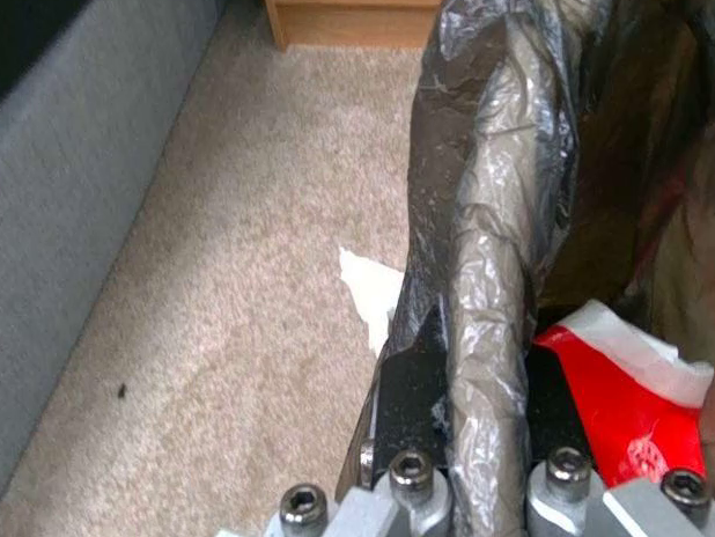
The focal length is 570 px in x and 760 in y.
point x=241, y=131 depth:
0.702 meters
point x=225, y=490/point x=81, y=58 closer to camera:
Point x=225, y=490
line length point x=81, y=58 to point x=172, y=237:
0.155 meters
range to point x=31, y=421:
0.535 meters
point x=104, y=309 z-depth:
0.599 meters
